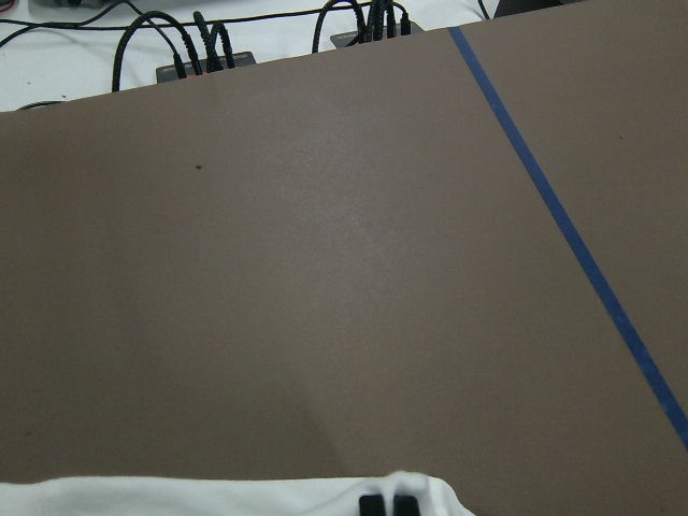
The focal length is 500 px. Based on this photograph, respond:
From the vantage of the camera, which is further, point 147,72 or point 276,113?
point 147,72

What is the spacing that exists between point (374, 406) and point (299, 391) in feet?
0.133

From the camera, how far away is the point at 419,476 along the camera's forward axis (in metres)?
0.239

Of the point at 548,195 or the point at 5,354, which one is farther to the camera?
the point at 548,195

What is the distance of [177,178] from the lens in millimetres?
318

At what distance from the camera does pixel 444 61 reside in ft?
1.244

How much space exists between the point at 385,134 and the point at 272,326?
0.156 meters

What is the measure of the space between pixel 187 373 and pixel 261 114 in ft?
0.598

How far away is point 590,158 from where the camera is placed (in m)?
0.346

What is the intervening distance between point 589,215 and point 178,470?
0.287 metres

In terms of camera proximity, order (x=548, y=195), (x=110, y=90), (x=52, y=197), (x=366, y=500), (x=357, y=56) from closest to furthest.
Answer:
(x=366, y=500)
(x=52, y=197)
(x=548, y=195)
(x=357, y=56)
(x=110, y=90)

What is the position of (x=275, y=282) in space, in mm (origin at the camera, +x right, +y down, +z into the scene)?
(-41, 15, 291)

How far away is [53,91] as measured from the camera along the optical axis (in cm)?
47.9

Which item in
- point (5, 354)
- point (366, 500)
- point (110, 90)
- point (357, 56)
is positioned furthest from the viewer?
point (110, 90)

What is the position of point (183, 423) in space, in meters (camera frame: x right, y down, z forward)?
(-0.083, 0.085, 0.254)

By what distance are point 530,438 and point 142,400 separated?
7.99 inches

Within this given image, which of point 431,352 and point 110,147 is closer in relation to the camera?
point 431,352

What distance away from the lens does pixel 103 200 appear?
308mm

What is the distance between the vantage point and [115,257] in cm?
29.2

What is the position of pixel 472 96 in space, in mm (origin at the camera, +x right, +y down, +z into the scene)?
(93, -118, 365)

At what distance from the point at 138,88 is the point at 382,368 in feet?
0.840

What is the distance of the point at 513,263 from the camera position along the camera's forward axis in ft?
1.002

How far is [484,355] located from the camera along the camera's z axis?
278 mm
